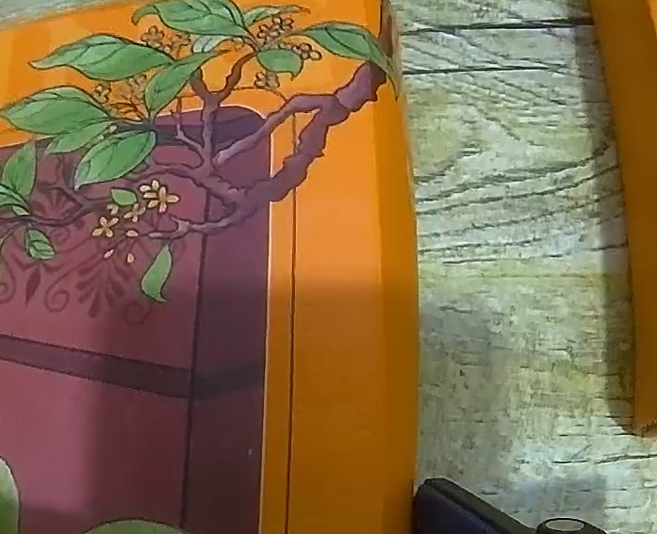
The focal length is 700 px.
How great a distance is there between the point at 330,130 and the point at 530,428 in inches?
3.53

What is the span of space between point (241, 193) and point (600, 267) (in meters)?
0.103

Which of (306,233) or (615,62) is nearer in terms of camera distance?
(306,233)

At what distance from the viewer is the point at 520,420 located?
0.173 metres

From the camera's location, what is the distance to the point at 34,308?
13.8 centimetres

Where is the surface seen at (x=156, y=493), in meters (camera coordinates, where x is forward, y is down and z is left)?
(0.122, 0.042, 0.031)

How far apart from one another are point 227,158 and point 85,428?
6.2 cm

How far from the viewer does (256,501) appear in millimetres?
119

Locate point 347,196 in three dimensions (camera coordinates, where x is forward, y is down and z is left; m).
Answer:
(0.138, -0.014, -0.004)

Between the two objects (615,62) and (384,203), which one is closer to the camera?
(384,203)

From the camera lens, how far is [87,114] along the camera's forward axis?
15.3cm

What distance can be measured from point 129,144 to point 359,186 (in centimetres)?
5.2

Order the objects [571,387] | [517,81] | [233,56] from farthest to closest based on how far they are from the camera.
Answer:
[517,81] > [571,387] > [233,56]

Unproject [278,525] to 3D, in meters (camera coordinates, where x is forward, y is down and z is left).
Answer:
(0.118, 0.045, 0.008)

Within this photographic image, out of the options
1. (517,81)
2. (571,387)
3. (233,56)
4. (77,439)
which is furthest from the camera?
(517,81)

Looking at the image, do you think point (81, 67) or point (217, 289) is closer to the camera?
point (217, 289)

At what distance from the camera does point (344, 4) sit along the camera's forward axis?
15.5cm

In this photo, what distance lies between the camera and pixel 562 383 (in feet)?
0.573

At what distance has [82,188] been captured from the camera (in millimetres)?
147

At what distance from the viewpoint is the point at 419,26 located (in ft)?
0.706

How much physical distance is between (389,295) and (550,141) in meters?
0.092

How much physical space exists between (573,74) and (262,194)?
11.9 centimetres

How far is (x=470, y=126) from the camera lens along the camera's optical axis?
0.202 m
